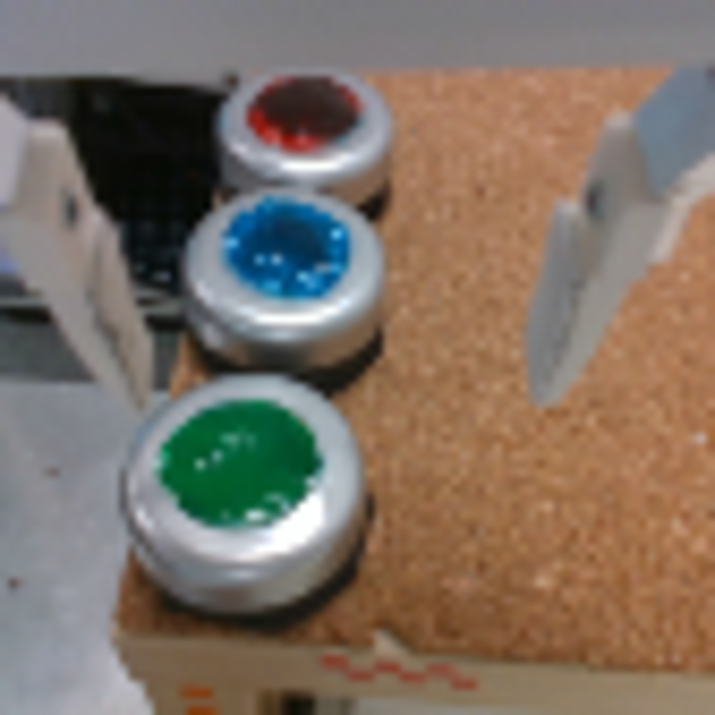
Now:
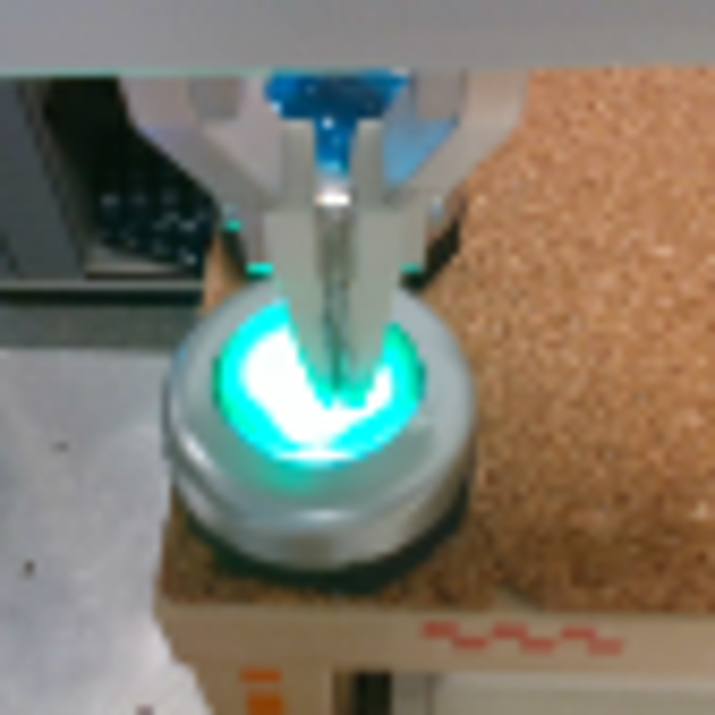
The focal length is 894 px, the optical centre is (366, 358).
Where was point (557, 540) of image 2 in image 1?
[429, 597]
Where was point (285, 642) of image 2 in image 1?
[213, 667]
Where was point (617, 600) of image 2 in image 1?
[470, 647]
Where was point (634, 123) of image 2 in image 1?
[538, 253]
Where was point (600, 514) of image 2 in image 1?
[465, 579]
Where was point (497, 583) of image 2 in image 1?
[378, 628]
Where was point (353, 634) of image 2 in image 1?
[266, 663]
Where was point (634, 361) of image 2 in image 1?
[509, 456]
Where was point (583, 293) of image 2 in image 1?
[476, 397]
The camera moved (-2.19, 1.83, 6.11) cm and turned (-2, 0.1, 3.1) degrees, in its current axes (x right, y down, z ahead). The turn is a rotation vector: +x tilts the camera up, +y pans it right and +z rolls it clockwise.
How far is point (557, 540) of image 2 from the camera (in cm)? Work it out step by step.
In image 1: (429, 597)
Lens distortion: small
With the camera's turn undone = (429, 597) rotated by (2, -0.1, -3.1) degrees = (439, 560)
Parallax in x = 439 - 557 = -118 px
Pixels from centre = 439 - 366 = 73 px
Depth = (focal length * move right - pixels from centre * move ahead) / parallax = (894 * (-2.19) - 73 * 6.11) / (-118) = (-1957.86 - 446.03) / (-118) = -2403.89 / (-118) = 20.4 cm
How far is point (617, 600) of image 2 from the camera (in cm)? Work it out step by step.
In image 1: (470, 647)
Lens distortion: small
With the camera's turn undone = (470, 647) rotated by (2, -0.1, -3.1) degrees = (482, 607)
Parallax in x = 482 - 617 = -135 px
Pixels from centre = 482 - 366 = 116 px
Depth = (focal length * move right - pixels from centre * move ahead) / parallax = (894 * (-2.19) - 116 * 6.11) / (-135) = (-1957.86 - 708.76) / (-135) = -2666.62 / (-135) = 19.8 cm
